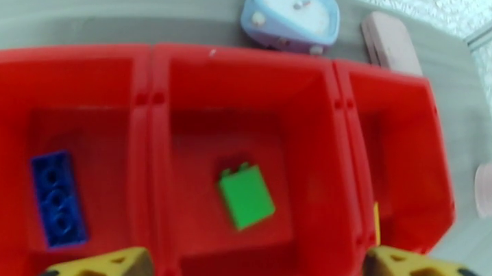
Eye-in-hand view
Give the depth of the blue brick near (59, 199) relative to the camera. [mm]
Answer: 155 mm
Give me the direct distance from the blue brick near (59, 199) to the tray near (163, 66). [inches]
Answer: 4.6 in
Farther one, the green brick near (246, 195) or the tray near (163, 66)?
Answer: the green brick
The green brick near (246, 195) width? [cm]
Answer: 3.3 cm
